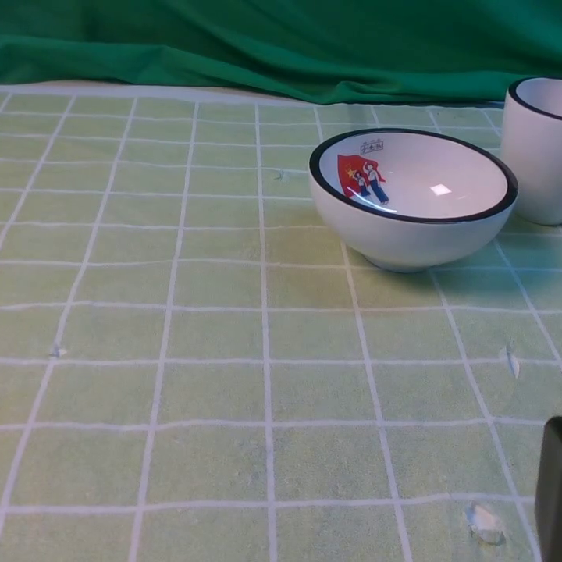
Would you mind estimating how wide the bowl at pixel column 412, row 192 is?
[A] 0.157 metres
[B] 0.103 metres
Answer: [B] 0.103 metres
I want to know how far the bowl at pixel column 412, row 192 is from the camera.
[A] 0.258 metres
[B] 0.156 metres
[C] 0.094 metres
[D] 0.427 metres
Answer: [D] 0.427 metres
